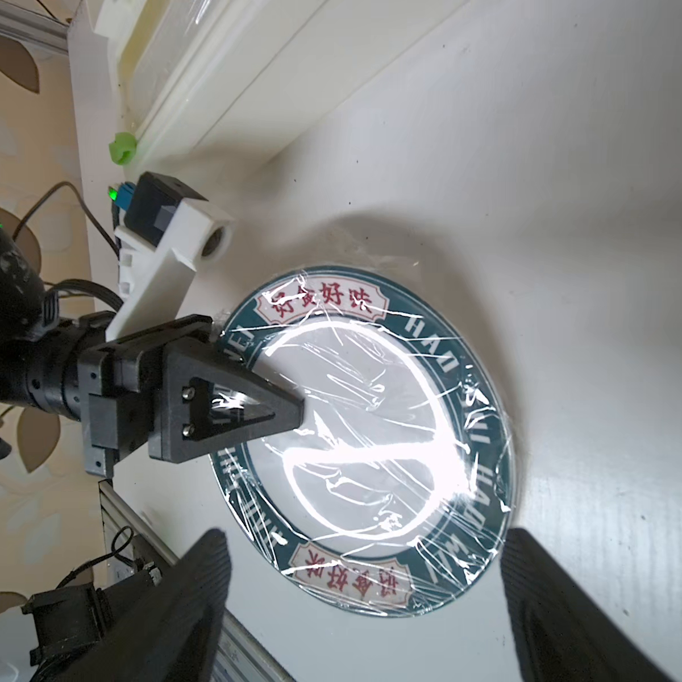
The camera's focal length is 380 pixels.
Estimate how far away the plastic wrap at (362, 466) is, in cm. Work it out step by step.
True span ≈ 17.8 cm
Opposite edges: (356, 611), (371, 272)
Span in the image = √((371 − 356)² + (611 − 272)²) = 339 px
Distance from the camera = focal length × true span / span in the image = 380 × 17.8 / 339 = 20.0 cm
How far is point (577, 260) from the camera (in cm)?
14.5
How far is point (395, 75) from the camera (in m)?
0.189
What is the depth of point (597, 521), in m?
0.150
